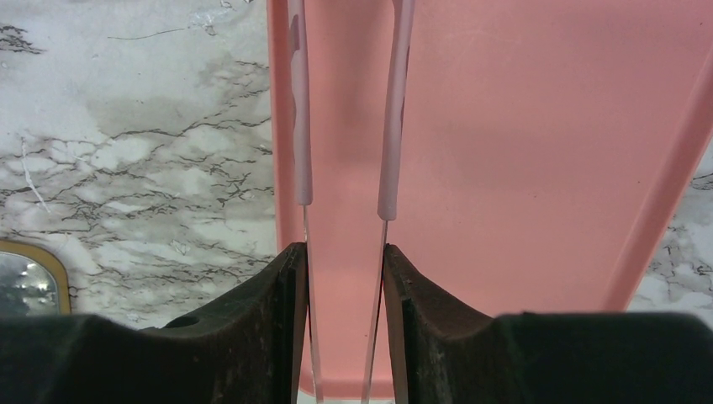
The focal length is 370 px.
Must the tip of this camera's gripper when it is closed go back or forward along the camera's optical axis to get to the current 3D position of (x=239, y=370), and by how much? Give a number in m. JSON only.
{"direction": "back", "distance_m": 0.088}

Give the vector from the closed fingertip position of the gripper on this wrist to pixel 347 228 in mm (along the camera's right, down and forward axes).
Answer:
(-1, -5, 63)

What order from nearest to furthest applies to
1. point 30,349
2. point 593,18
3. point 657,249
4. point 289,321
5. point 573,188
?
point 30,349 → point 289,321 → point 593,18 → point 573,188 → point 657,249

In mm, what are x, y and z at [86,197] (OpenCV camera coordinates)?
(-152, -4, 201)

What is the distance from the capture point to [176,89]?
0.178 m

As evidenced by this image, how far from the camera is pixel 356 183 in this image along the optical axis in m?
0.200

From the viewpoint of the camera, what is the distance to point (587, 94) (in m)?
0.183

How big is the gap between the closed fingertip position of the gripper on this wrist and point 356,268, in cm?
7.9

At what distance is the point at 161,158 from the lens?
0.193 metres

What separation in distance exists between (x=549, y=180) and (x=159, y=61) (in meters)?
0.211

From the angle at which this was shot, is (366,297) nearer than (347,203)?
No

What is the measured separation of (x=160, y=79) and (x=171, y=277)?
0.393ft

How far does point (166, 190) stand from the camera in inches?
7.93

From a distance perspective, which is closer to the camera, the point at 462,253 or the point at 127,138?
the point at 127,138

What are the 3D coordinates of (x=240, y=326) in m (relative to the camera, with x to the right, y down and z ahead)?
(-0.022, 0.023, 0.067)

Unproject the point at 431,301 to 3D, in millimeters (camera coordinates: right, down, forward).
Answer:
(17, 23, 85)

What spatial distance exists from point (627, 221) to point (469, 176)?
0.105m

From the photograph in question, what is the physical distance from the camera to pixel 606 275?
0.234 meters

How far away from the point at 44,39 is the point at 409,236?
0.206 metres

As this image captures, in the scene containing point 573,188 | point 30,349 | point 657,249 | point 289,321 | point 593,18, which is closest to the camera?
point 30,349

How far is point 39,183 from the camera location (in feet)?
0.646

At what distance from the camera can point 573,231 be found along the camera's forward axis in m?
0.218

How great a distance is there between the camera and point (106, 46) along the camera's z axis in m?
0.169

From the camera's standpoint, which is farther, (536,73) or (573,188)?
(573,188)

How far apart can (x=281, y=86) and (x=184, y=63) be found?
0.047 meters

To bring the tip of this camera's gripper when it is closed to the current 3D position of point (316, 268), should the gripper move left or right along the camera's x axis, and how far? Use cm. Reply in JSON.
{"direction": "left", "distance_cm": 2.0}

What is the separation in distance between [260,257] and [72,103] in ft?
0.409
